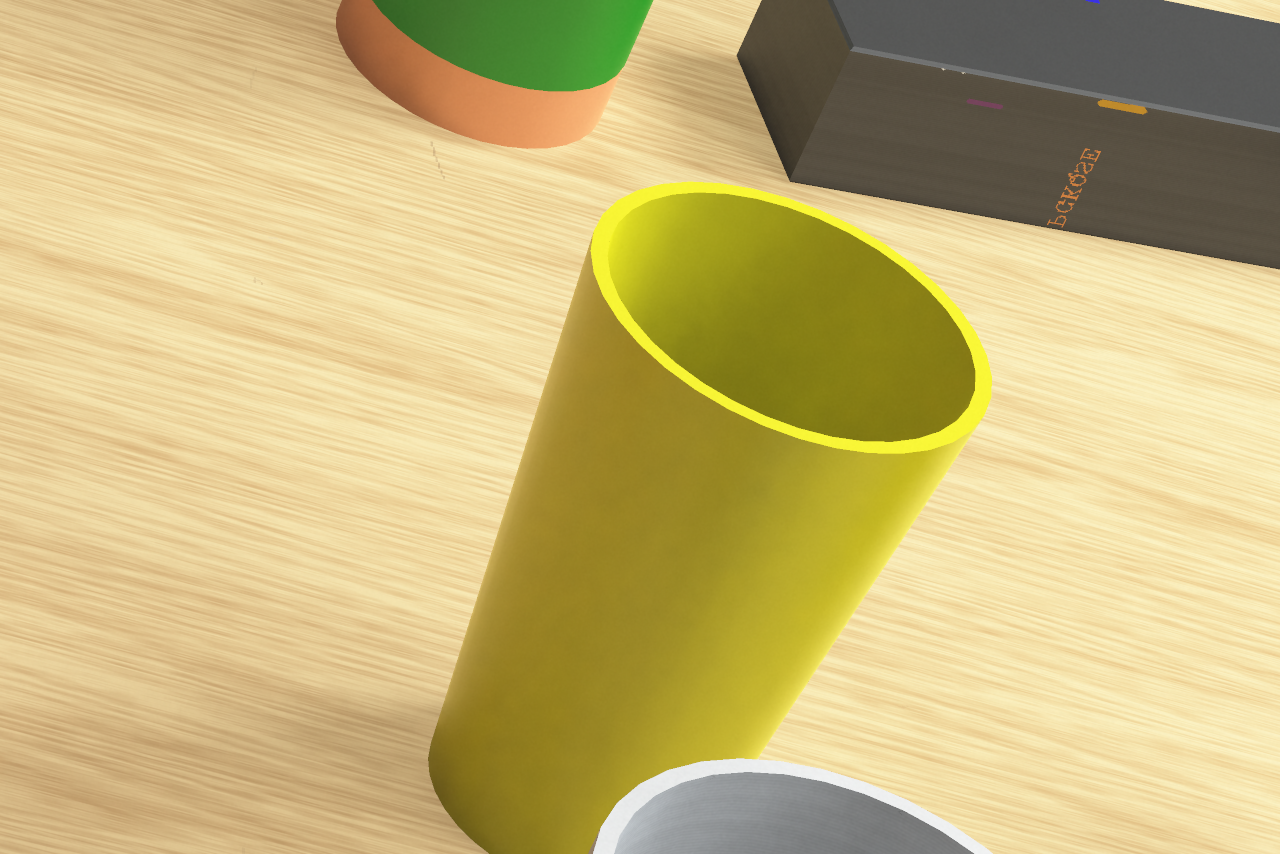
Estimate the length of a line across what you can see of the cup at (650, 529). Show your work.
True size ~ 6.2 cm
Opposite edges: (513, 486), (863, 597)
Size in the image = sqrt((863 - 513)**2 + (597 - 486)**2) = 367 px
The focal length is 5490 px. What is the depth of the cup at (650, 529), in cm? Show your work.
Depth = focal length * true size / size in the image = 5490 * 6.2 / 367 = 92.7 cm
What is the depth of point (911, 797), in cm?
101.5
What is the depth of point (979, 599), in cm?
107.6
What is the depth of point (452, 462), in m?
1.05
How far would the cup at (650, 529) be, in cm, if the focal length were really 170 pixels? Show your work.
Depth = focal length * true size / size in the image = 170 * 6.2 / 367 = 2.9 cm
